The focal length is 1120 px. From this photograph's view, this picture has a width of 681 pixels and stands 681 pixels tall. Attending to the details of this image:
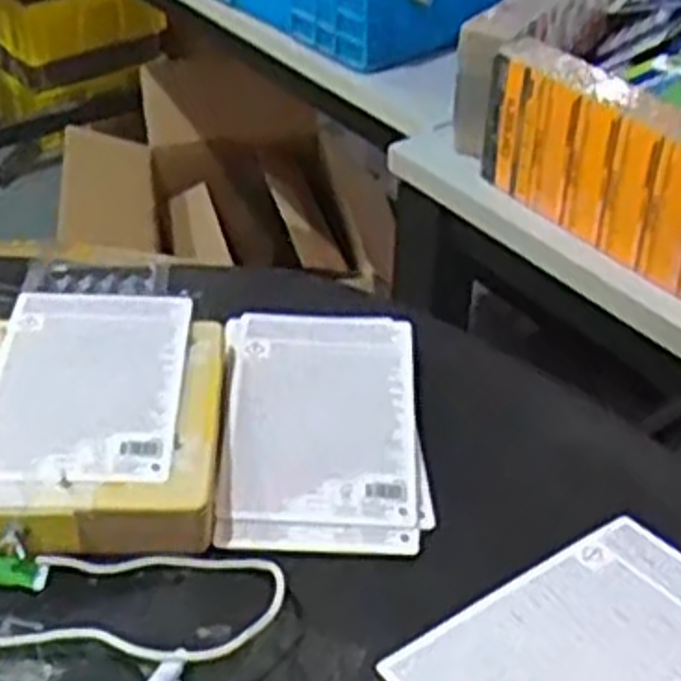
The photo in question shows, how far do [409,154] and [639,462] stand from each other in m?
0.416

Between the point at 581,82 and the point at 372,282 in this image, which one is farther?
the point at 372,282

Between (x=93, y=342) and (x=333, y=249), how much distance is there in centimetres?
86.1

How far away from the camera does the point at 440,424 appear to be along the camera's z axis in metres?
0.696

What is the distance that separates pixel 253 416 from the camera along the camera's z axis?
2.269ft

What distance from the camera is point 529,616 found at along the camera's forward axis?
22.85 inches

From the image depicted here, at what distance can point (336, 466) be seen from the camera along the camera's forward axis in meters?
0.666

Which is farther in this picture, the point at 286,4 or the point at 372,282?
the point at 372,282

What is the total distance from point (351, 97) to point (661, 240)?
424mm

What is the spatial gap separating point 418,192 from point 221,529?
45.6cm

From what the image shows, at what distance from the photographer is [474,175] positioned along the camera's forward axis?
3.104 feet

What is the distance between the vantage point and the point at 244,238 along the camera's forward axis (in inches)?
71.71

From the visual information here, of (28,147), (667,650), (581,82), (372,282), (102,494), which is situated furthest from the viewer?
(28,147)

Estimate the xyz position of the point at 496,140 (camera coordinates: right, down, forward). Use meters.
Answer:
(0.128, -0.164, 0.912)

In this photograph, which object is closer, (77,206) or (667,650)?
(667,650)

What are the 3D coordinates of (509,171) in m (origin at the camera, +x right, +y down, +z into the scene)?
(0.139, -0.139, 0.914)

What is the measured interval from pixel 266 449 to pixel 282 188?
96.4cm

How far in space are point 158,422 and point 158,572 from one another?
8.5cm

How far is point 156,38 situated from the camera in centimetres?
262.0

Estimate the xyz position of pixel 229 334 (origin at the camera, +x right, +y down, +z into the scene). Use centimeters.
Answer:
(-7.5, -0.4, 74.9)

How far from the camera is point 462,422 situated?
0.693m

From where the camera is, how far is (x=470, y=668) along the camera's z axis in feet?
1.826

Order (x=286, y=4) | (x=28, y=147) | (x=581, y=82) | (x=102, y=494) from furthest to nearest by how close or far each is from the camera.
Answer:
(x=28, y=147) → (x=286, y=4) → (x=581, y=82) → (x=102, y=494)
